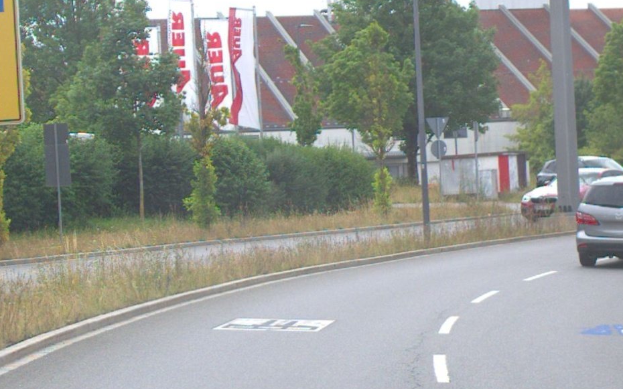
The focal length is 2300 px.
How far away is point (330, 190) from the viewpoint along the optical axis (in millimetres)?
73576

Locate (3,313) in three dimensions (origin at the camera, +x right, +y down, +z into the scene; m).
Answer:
(-3.10, 1.20, 23.06)

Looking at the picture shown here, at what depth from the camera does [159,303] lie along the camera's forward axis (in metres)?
27.6

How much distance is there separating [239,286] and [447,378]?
13.5 metres

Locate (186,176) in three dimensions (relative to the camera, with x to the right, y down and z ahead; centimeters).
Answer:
(-379, -56, 6949)

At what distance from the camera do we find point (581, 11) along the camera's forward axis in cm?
5683

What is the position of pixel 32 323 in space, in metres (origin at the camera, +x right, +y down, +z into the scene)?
(-2.81, 1.30, 23.02)

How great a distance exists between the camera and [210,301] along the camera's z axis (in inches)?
1161

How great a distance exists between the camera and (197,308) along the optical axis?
27860 mm

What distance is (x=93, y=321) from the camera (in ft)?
80.9

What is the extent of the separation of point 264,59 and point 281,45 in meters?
0.77

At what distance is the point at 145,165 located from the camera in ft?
227

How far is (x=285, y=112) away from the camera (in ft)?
259

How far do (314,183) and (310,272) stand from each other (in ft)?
117

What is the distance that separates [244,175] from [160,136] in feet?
12.5

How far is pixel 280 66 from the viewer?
78.7 meters
